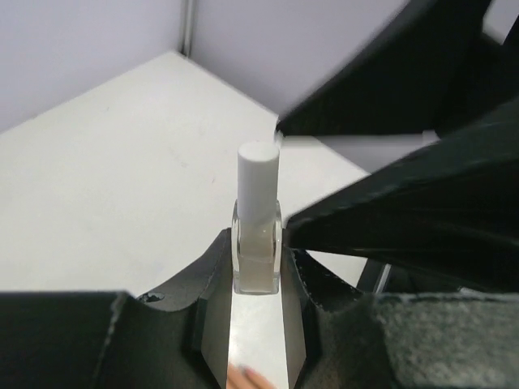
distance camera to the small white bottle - 13 centimeters.
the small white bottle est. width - 2 centimeters.
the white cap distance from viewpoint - 12 centimeters.
